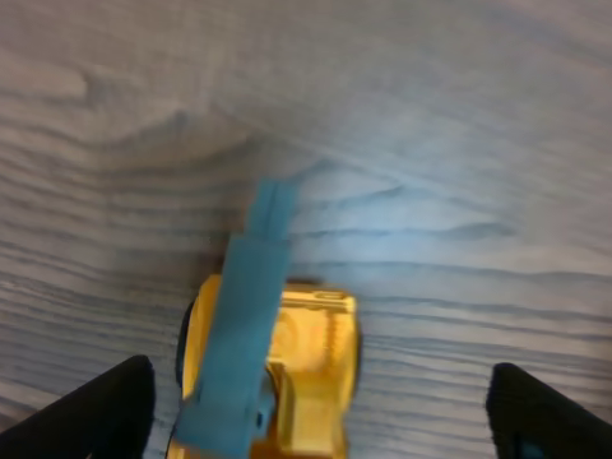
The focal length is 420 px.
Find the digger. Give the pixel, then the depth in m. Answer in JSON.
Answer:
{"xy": [296, 370], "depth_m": 0.115}

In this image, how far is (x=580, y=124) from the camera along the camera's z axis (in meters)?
0.18

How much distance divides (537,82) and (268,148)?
0.12 metres

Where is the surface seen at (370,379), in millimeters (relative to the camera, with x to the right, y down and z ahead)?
(28, 64, 175)

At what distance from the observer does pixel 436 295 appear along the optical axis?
17.7 cm

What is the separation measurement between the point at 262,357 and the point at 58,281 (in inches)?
4.48

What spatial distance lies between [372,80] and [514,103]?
0.213ft

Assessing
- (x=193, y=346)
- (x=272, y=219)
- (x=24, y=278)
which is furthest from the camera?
(x=24, y=278)

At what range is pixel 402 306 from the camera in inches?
6.92

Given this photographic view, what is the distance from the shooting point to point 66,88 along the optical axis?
167 mm

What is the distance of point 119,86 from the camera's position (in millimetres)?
168

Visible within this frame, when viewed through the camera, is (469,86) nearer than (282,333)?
No

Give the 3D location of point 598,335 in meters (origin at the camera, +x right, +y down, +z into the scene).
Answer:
(0.135, 0.049, 0.182)

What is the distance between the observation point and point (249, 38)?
0.17 metres

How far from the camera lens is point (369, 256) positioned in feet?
0.57

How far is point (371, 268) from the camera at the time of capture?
6.89 inches

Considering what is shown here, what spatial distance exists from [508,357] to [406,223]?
7.6cm

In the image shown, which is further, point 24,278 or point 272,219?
point 24,278
